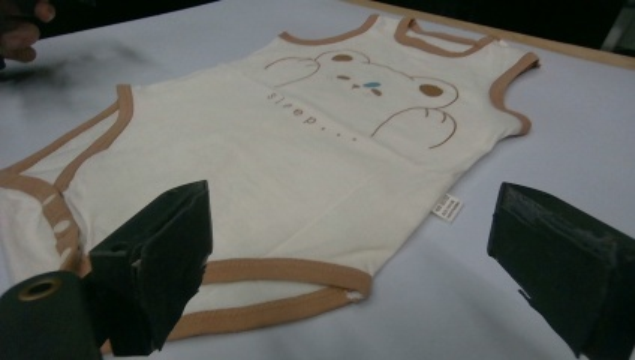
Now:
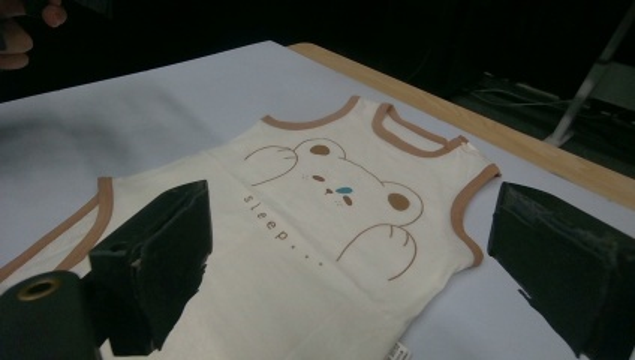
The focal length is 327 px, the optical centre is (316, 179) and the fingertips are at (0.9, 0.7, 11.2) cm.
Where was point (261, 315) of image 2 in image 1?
[295, 180]
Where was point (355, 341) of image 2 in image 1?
[400, 193]
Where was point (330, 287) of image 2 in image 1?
[367, 155]
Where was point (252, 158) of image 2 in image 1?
[272, 67]
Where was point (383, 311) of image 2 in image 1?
[428, 170]
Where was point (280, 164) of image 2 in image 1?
[302, 70]
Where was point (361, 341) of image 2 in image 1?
[407, 193]
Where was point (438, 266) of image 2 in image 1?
[481, 134]
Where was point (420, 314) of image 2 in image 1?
[468, 170]
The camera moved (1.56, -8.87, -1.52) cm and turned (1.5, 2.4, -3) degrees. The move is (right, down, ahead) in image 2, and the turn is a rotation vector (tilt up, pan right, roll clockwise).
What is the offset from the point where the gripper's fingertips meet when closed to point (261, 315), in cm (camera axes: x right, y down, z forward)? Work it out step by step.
In image 1: (295, 180)
Lens distortion: small
With the camera's turn undone = (295, 180) rotated by (-1.5, -2.4, 3) degrees = (281, 187)
Shift in y = 187 - 315 = -128 px
Pixels from centre = 187 - 179 = 8 px
Depth = (focal length * move down - pixels from centre * move ahead) / shift = (327 * (-8.87) - 8 * (-1.52)) / (-128) = (-2900.49 - (-12.16)) / (-128) = -2888.33 / (-128) = 22.6 cm
Right of the camera = (x - centre x) * depth / focal length = (261 - 316) * 22.6 / 327 = -3.8 cm
Down from the camera = (y - centre y) * depth / focal length = (315 - 179) * 22.6 / 327 = 9.4 cm
Offset = (right, down, depth) - fingertips = (-3.8, 9.4, 22.6) - (0.9, 0.7, 11.2) = (-4.7, 8.7, 11.4) cm
If I closed now, would that point be between the fingertips? no
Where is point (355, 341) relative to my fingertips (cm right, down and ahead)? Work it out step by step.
In image 1: (400, 193)
Lens distortion: small
With the camera's turn undone = (400, 193) rotated by (-1.5, -2.4, 3) degrees = (385, 205)
Shift in y = 205 - 341 = -136 px
Pixels from centre = 205 - 179 = 26 px
Depth = (focal length * move down - pixels from centre * move ahead) / shift = (327 * (-8.87) - 26 * (-1.52)) / (-136) = (-2900.49 - (-39.52)) / (-136) = -2860.97 / (-136) = 21.0 cm
Right of the camera = (x - centre x) * depth / focal length = (355 - 316) * 21.0 / 327 = 2.5 cm
Down from the camera = (y - centre y) * depth / focal length = (341 - 179) * 21.0 / 327 = 10.4 cm
Offset = (right, down, depth) - fingertips = (2.5, 10.4, 21.0) - (0.9, 0.7, 11.2) = (1.6, 9.7, 9.8) cm
If I closed now, would that point be between the fingertips? no
